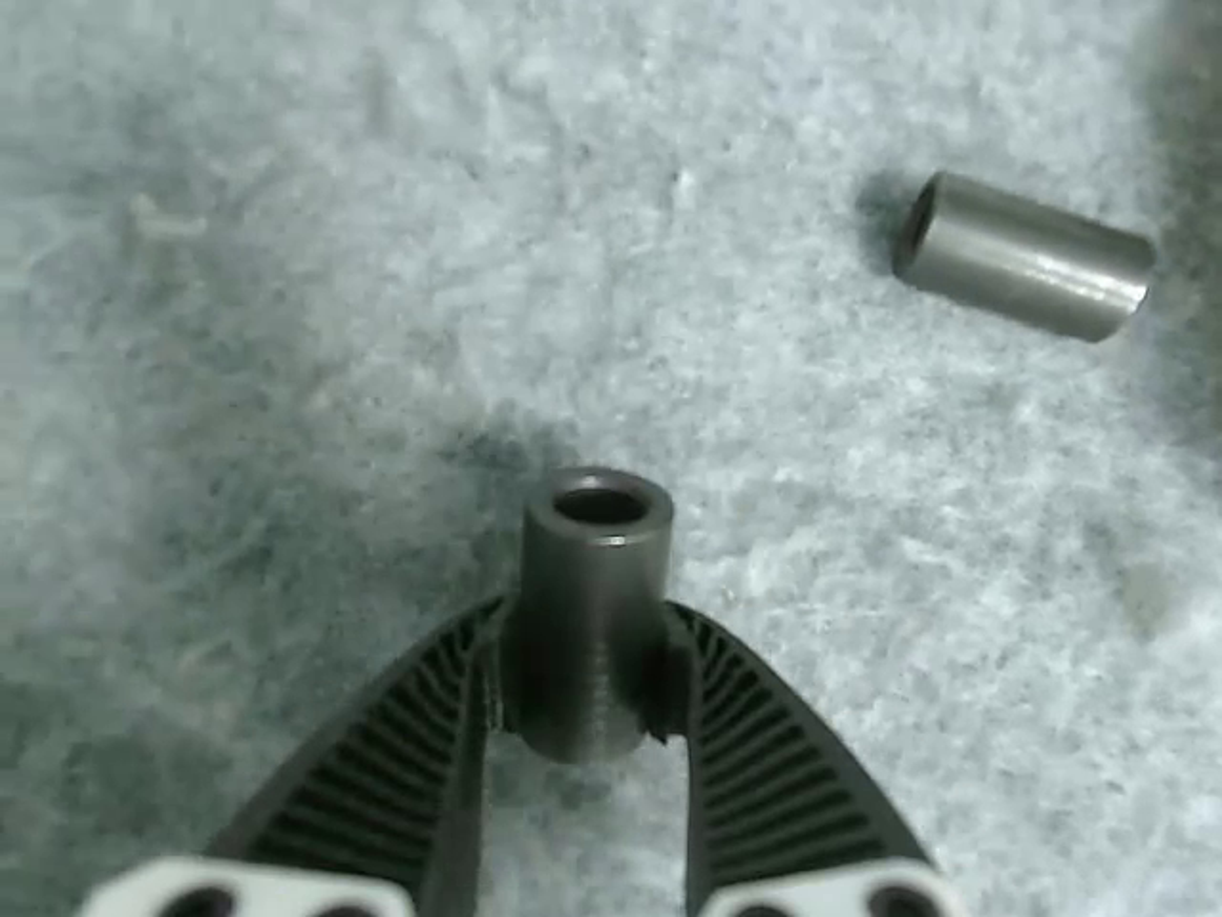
[request] Tell me if the sleeve is wider than 1 cm.
[reply] yep
[request] Need to know how long the sleeve is before moving on.
[reply] 3.6 cm
